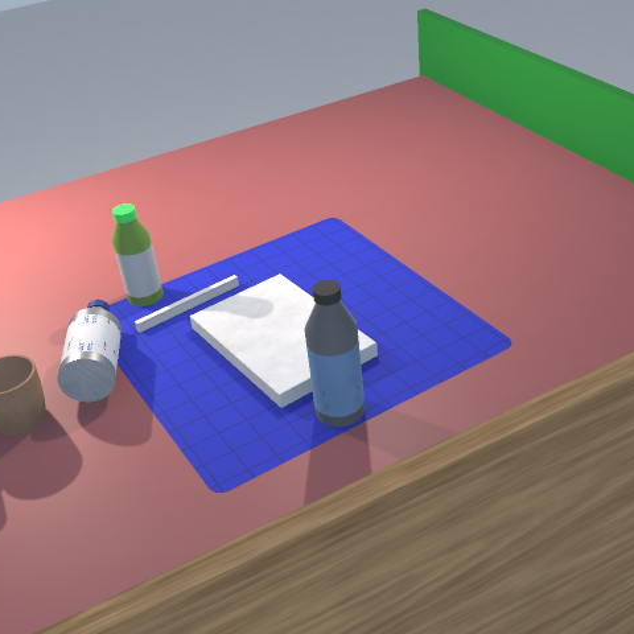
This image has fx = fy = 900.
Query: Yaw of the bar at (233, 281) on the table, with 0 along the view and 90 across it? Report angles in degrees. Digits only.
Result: 58
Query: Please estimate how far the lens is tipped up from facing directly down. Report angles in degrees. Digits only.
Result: 54
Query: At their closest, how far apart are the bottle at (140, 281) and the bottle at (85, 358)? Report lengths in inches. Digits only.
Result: 2.0
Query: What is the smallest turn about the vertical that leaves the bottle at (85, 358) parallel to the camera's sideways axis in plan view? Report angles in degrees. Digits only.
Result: 84
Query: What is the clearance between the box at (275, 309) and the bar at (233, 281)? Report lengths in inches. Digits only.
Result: 1.7
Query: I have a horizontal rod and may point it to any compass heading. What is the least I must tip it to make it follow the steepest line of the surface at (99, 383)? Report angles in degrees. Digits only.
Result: 90
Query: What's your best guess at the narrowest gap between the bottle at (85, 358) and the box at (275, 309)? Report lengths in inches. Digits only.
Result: 3.6
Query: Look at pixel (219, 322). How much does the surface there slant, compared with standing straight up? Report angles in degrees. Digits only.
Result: 90
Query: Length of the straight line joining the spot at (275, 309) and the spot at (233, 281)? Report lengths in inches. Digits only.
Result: 4.5
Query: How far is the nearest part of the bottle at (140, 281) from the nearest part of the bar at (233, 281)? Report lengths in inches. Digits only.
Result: 1.6
